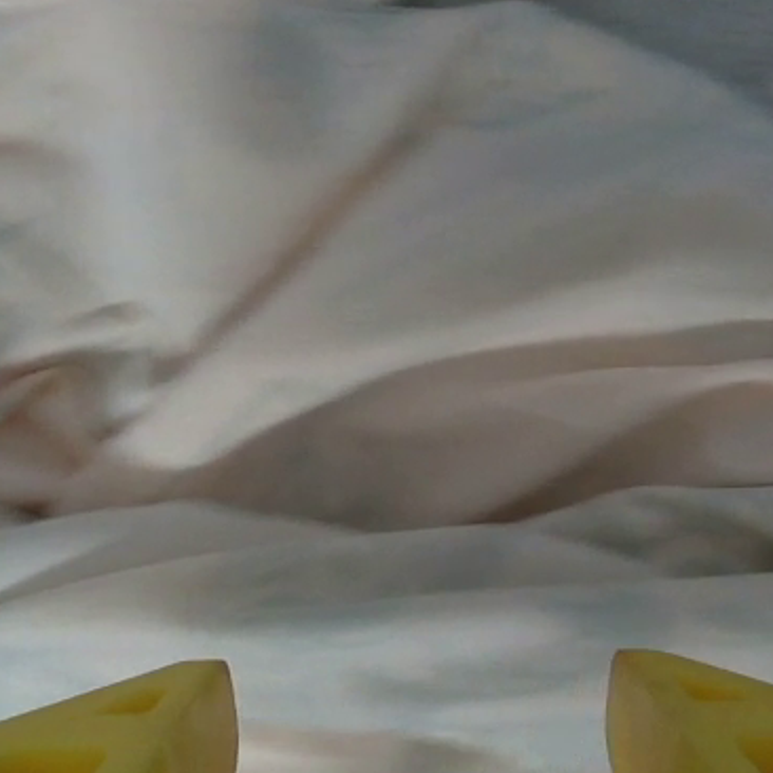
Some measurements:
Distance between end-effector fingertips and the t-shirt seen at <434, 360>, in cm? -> 7.7 cm
